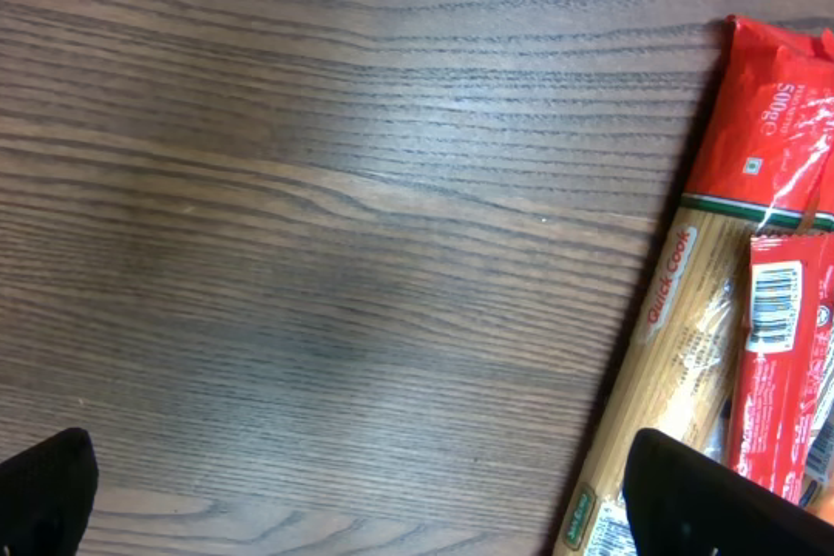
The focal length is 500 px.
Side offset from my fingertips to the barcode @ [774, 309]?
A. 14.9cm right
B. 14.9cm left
A.
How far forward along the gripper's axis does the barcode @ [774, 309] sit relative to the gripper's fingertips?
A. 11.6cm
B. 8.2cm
B.
